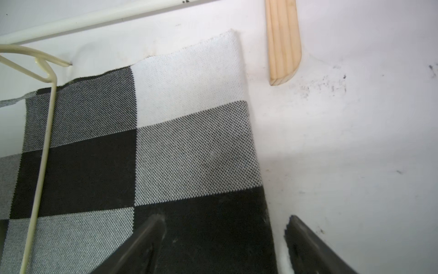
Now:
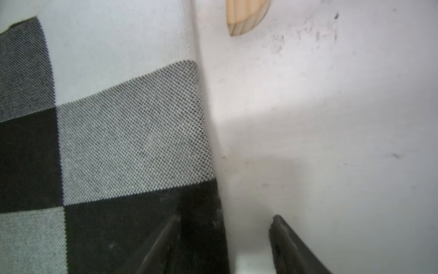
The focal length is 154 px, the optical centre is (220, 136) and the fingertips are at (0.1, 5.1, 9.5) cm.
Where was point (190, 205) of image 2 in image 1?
[244, 206]
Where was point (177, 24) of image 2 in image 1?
[236, 77]
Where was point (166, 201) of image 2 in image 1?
[224, 203]
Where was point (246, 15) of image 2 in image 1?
[284, 74]
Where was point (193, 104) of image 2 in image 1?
[246, 129]
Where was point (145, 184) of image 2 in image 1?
[206, 189]
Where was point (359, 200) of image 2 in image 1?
[375, 205]
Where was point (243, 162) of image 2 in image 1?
[283, 174]
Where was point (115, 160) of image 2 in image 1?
[181, 170]
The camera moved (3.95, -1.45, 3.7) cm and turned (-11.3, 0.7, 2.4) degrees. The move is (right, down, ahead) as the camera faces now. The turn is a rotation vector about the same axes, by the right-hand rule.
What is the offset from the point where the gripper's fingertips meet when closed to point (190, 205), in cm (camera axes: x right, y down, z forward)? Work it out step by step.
In image 1: (244, 206)
Lens distortion: small
With the camera's turn undone = (244, 206) rotated by (11.3, -0.7, -2.4) degrees = (243, 171)
Disparity in x = 243 - 190 = 53 px
Pixels from centre = 243 - 220 = 23 px
Depth = (focal length · move right - pixels from centre · move ahead) / disparity = (154 · 3.95 - 23 · 3.7) / 53 = (608.3 - 85.1) / 53 = 523.2 / 53 = 9.9 cm
Right of the camera ≈ -1.9 cm
Down from the camera ≈ 4.1 cm
Offset = (right, down, depth) - fingertips = (-1.9, 4.1, 9.9) - (0.1, 5.1, 9.5) = (-2.0, -1.0, 0.4) cm
Between the fingers? maybe
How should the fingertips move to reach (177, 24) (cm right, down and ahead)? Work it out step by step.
In image 1: (236, 77)
Lens distortion: small
With the camera's turn undone = (236, 77) rotated by (11.3, -0.7, -2.4) degrees = (232, 38)
Disparity in x = 232 - 177 = 55 px
Pixels from centre = 232 - 220 = 12 px
Depth = (focal length · move right - pixels from centre · move ahead) / disparity = (154 · 3.95 - 12 · 3.7) / 55 = (608.3 - 44.4) / 55 = 563.9 / 55 = 10.3 cm
Right of the camera ≈ -2.9 cm
Down from the camera ≈ -7.0 cm
Offset = (right, down, depth) - fingertips = (-2.9, -7.0, 10.3) - (0.1, 5.1, 9.5) = (-3.0, -12.1, 0.8) cm
Between the fingers? no
